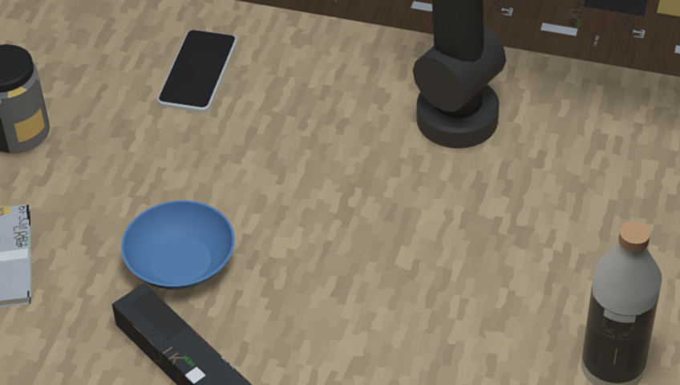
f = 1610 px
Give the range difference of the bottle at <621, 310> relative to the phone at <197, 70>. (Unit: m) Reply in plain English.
Approximately -0.45 m.

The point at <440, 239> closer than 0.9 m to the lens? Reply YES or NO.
NO

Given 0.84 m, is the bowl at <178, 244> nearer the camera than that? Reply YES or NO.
NO

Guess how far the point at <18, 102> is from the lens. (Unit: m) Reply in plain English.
1.93 m or so.

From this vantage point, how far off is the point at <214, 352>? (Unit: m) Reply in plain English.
Maybe 1.73 m.

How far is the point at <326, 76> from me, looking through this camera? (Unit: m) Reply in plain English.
Maybe 2.07 m.

